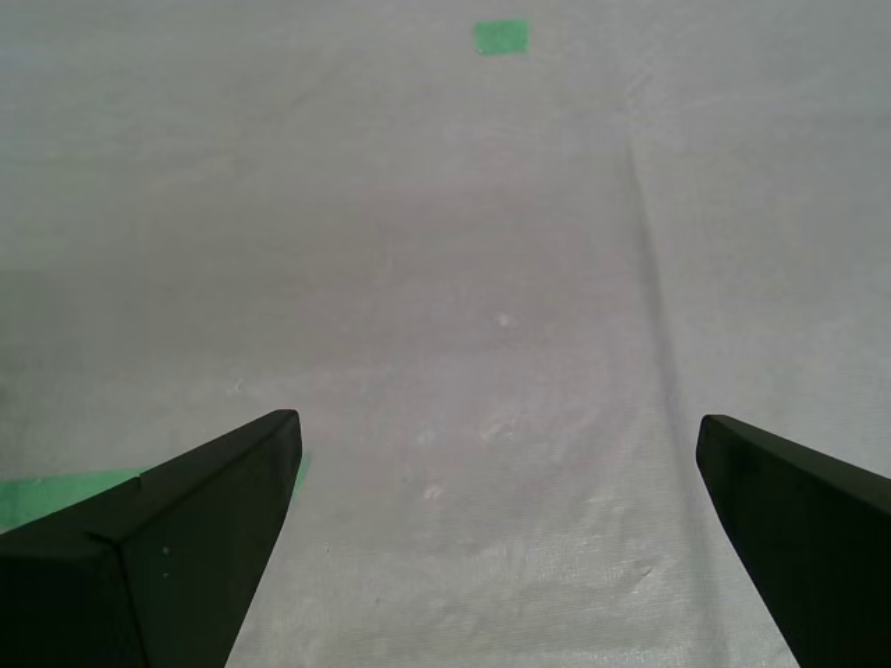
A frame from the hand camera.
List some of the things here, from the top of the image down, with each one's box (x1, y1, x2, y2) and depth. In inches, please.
1. green tape: [475, 19, 529, 56]; 10.9 in
2. green tape: [0, 468, 146, 530]; 8.5 in

